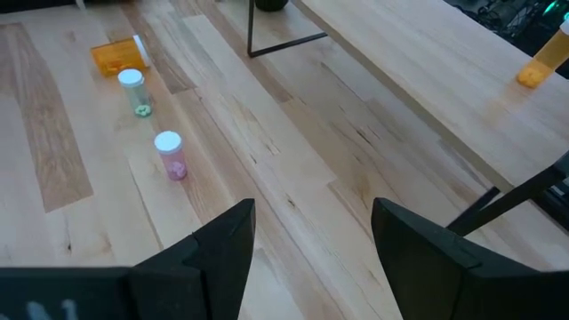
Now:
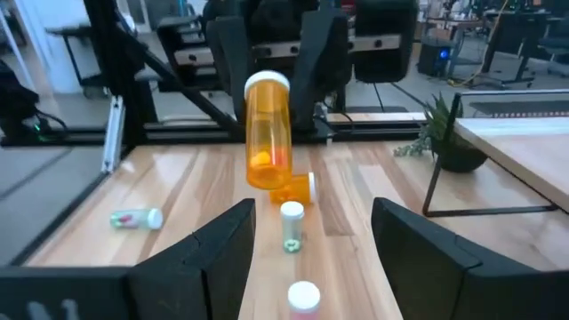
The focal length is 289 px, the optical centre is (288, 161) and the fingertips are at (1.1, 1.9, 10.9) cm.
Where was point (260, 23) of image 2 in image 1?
out of view
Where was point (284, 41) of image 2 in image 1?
out of view
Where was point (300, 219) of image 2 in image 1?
[141, 84]
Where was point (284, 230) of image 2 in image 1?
[131, 99]
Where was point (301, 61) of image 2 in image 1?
out of view
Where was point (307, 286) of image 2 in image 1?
[167, 134]
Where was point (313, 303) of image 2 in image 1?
[177, 144]
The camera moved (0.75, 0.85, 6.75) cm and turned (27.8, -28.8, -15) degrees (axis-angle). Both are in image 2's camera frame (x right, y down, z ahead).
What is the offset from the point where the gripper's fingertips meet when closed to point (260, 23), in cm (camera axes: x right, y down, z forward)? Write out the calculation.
Match in image 1: out of view, so can't triangulate
Depth ≈ 21.2 cm
Right of the camera = (x - centre x) · depth / focal length = (260 - 288) · 21.2 / 289 = -2.1 cm
Down from the camera = (y - centre y) · depth / focal length = (23 - 161) · 21.2 / 289 = -10.1 cm
Offset = (right, down, depth) - fingertips = (-2.1, -10.1, 21.2) - (1.1, 1.9, 10.9) = (-3.2, -12.0, 10.3) cm
If I closed now, would that point be between the fingertips? no
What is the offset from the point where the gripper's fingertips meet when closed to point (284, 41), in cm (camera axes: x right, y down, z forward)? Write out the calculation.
Match in image 1: out of view, so can't triangulate
Depth ≈ 21.7 cm
Right of the camera = (x - centre x) · depth / focal length = (284 - 288) · 21.7 / 289 = -0.3 cm
Down from the camera = (y - centre y) · depth / focal length = (41 - 161) · 21.7 / 289 = -9.0 cm
Offset = (right, down, depth) - fingertips = (-0.3, -9.0, 21.7) - (1.1, 1.9, 10.9) = (-1.4, -10.9, 10.8) cm
If I closed now, would that point be between the fingertips? no
